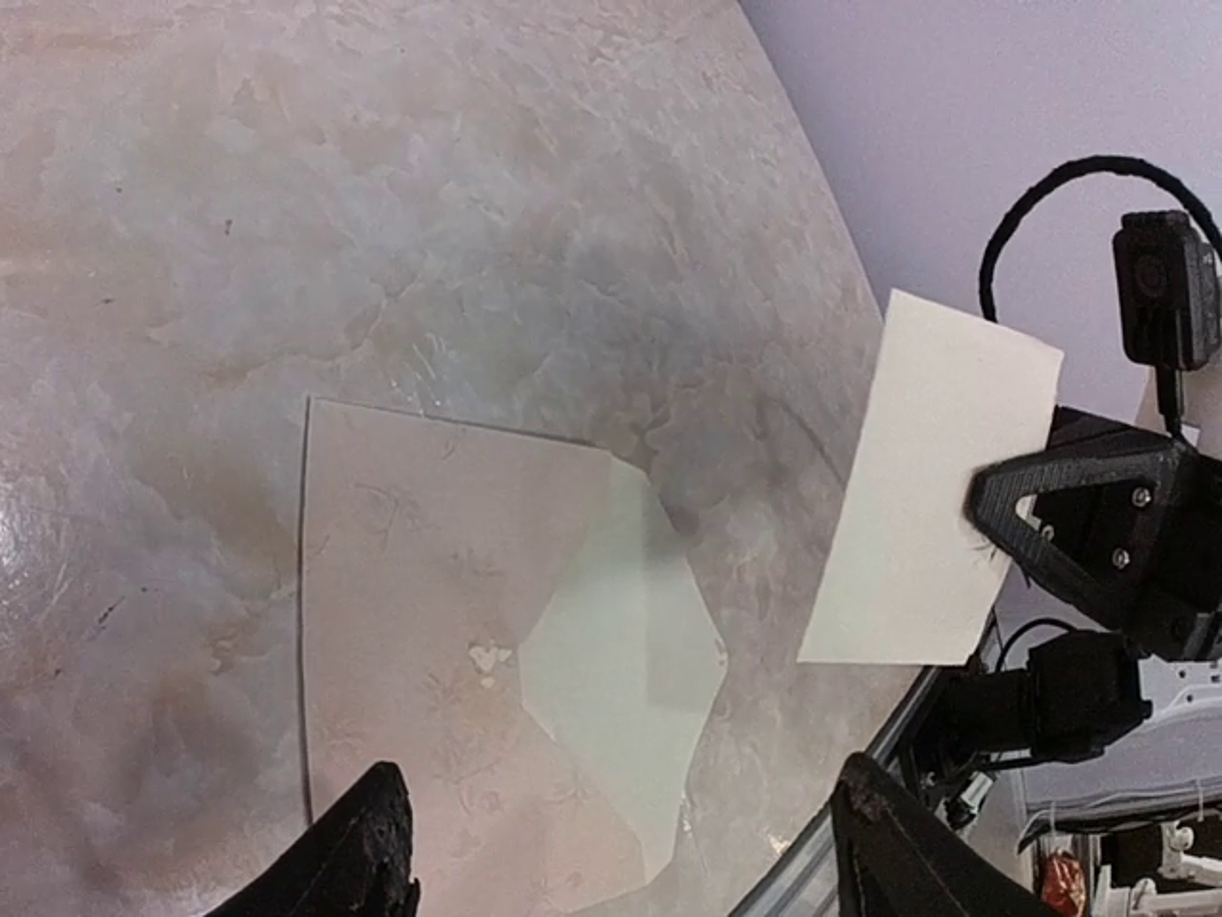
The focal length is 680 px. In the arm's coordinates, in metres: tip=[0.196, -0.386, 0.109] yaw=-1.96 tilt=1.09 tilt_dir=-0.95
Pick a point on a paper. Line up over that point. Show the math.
Paper: pixel (965, 386)
Spot straight below the gripper: (350, 755)
Error right in the picture ≈ 0.098 m
Error up in the picture ≈ 0.092 m
Picture right, in the arm's axes = (cos(yaw), sin(yaw)) = (cos(-1.96), sin(-1.96)) = (-0.379, -0.925)
Picture up, in the arm's axes = (-sin(yaw), cos(yaw)) = (0.925, -0.379)
Move = error right × picture right + error up × picture up = 0.098 × (-0.379, -0.925) + 0.092 × (0.925, -0.379) = (0.048, -0.126) m
Goal = tip + move = (0.196, -0.386) + (0.048, -0.126) = (0.244, -0.512) m
Distance to move = √(0.048² + (-0.126)²) = 0.135 m
Lined up before moving (within 0.02 m)? 0.135 ≥ 0.02, so no
